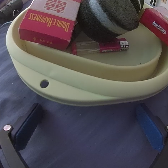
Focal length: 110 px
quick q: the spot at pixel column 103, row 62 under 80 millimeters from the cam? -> nope
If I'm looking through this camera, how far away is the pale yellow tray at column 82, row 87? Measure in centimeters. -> 7.7
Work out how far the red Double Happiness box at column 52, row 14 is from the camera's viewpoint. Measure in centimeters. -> 8.5
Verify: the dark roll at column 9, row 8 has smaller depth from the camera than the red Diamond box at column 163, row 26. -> nope
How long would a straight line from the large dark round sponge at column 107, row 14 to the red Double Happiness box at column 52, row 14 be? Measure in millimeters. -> 51
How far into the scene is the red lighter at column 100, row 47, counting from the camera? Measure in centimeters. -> 13.2
